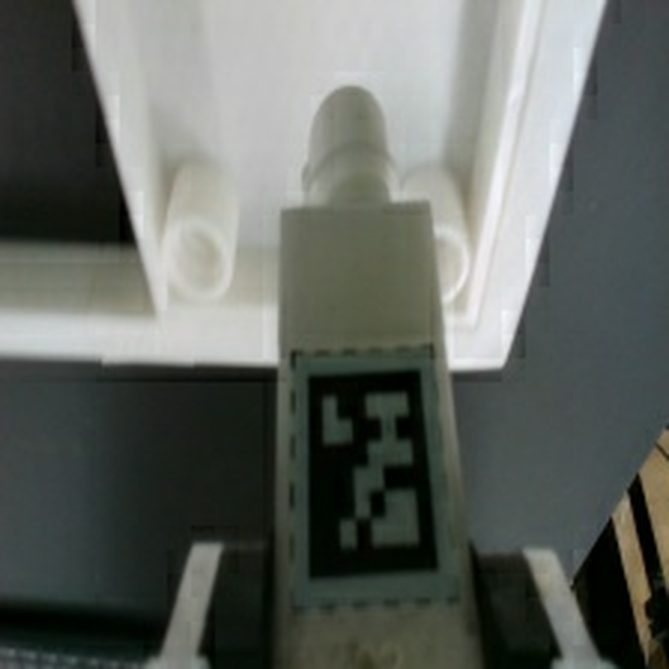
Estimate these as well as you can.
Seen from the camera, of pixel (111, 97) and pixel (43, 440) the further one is pixel (43, 440).
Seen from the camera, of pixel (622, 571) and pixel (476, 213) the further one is pixel (622, 571).
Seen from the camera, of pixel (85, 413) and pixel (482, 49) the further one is pixel (85, 413).
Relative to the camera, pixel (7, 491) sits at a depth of 0.383 metres.
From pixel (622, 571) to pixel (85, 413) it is 0.946 metres.
